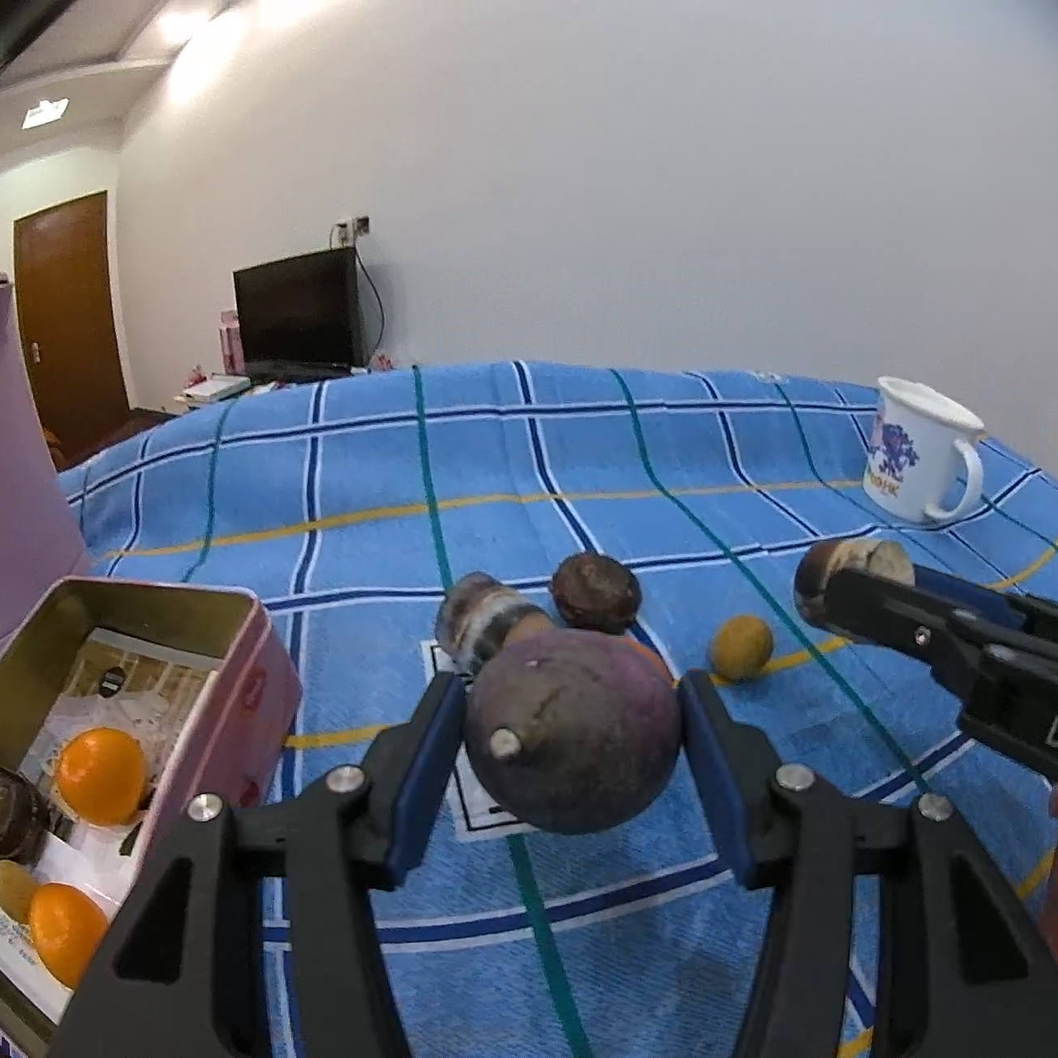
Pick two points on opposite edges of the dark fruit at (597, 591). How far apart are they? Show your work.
Real span ≈ 4.0 cm
Opposite edges: (550, 583), (640, 600)
Apparent span = √((640 − 550)² + (600 − 583)²) = 92 px
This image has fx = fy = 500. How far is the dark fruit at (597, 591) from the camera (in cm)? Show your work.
Distance = focal length × real span ÷ apparent span = 500 × 4.0 ÷ 92 = 21.7 cm
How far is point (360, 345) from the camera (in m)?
1.508
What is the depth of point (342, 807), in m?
0.067
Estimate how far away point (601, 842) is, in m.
0.139
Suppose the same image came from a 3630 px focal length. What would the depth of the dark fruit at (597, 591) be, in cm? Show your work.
Distance = focal length × real span ÷ apparent span = 3630 × 4.0 ÷ 92 = 157.8 cm
